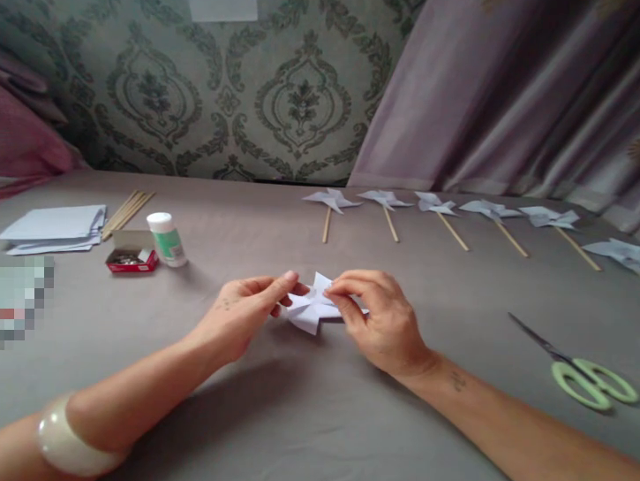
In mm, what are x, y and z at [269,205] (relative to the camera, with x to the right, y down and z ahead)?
(-103, -91, 570)

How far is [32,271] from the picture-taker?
12.80 inches

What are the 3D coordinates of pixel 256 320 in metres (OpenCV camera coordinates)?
(-0.054, 0.090, 0.229)

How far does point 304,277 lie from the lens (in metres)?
0.390

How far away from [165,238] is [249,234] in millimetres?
160

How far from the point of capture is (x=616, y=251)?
22.04 inches

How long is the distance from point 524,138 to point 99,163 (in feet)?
3.562

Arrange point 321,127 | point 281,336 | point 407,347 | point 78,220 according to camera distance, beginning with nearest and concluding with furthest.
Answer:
1. point 407,347
2. point 281,336
3. point 78,220
4. point 321,127

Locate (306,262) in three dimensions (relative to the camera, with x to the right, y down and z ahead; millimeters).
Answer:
(-22, 44, 425)

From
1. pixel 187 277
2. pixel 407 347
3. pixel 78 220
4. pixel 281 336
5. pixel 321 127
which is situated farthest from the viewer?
pixel 321 127

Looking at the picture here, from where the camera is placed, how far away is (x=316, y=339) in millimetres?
296

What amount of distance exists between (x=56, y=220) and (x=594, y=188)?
1105mm

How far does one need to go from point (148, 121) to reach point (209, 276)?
2.080 ft

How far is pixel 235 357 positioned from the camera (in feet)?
0.741

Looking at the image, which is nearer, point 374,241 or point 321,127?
point 374,241

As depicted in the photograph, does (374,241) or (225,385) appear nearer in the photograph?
(225,385)

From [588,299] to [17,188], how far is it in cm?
104.1

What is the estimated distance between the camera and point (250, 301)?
23.4cm

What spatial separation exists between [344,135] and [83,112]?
2.158 ft

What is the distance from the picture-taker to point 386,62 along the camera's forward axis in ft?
2.066

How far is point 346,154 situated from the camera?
771mm

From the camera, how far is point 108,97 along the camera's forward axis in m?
0.652
